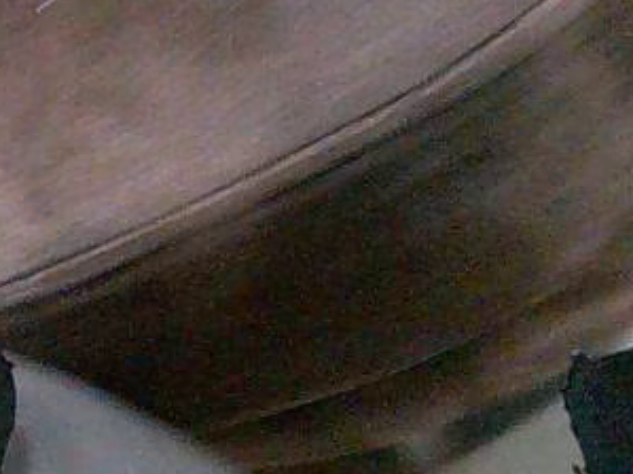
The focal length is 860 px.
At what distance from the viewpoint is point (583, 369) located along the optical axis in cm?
10.5

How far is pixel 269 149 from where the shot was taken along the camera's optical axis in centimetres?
15.4

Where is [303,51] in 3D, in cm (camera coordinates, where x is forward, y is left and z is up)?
(15.4, 0.3, 3.2)

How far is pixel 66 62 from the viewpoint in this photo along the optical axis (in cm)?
15.6

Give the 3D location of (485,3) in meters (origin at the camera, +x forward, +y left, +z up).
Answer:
(0.154, -0.028, 0.040)

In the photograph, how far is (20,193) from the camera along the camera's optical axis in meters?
0.155

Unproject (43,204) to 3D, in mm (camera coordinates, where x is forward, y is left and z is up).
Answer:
(154, 50, 6)

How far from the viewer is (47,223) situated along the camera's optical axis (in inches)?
6.04

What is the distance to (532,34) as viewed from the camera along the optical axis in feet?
0.518

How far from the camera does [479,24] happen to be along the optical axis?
0.154 m

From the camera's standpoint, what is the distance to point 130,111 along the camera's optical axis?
0.155 metres

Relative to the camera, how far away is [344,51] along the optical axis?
15.4 cm
